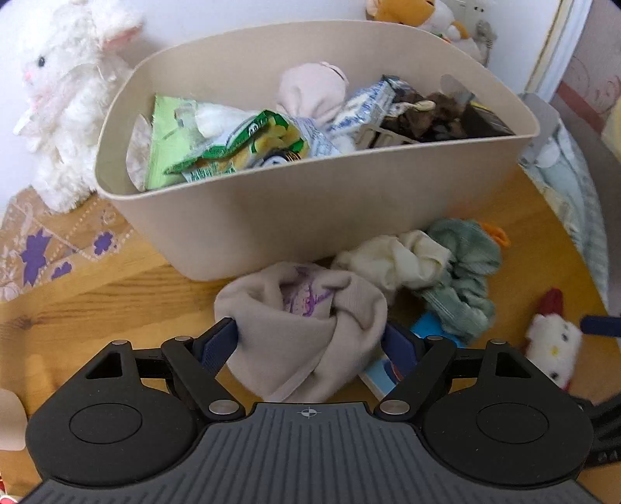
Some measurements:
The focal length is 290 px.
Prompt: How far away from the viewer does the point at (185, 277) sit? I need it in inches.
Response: 7.6 inches

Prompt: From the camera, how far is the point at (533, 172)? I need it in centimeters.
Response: 37.9 centimeters

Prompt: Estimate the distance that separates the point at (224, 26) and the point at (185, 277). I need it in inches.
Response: 10.0 inches

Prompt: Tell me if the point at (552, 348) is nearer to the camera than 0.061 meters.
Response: No

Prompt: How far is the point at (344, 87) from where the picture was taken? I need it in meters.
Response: 0.247 meters

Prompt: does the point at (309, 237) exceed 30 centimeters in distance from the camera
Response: No

